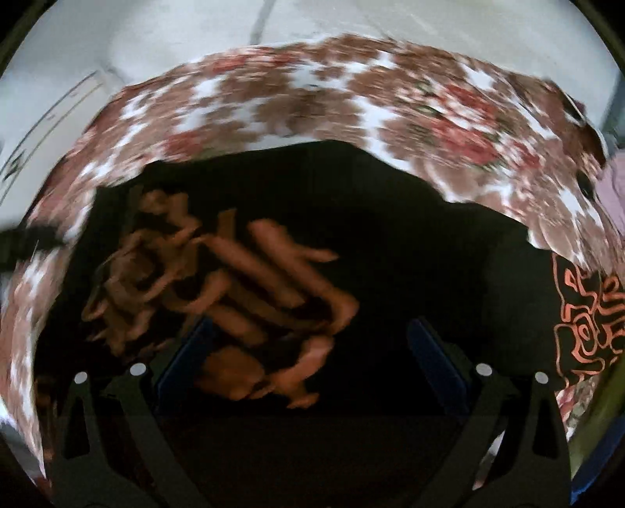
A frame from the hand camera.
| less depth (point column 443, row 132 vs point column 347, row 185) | Point column 347, row 185 |
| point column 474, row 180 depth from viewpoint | 28.8 centimeters |
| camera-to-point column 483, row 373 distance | 6.0 centimeters |
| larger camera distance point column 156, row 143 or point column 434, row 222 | Point column 156, row 143 |
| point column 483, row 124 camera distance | 36.5 centimeters |
